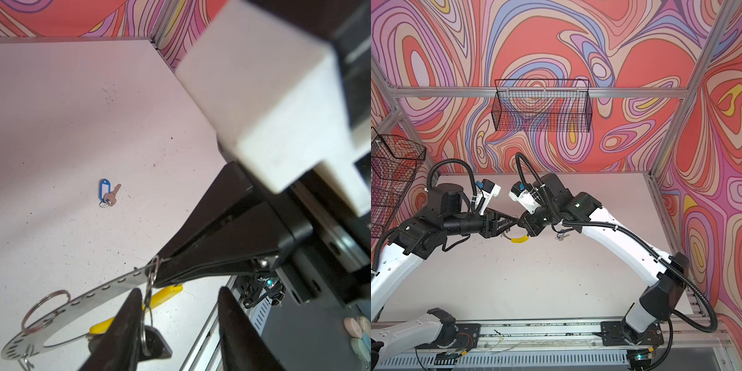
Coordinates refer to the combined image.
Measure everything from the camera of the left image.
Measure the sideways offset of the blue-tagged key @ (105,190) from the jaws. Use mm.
Looks like 151 mm left.

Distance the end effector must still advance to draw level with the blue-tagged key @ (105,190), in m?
I'd say 0.322 m.

